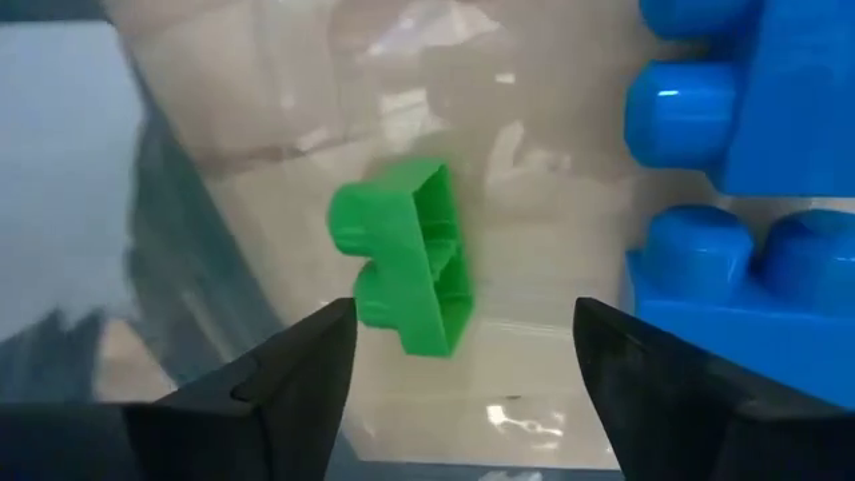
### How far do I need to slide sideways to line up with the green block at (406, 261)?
left by 1.7 centimetres

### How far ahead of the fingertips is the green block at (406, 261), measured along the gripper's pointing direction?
2.3 centimetres

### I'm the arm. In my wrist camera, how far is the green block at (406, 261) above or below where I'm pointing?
up by 0.6 centimetres

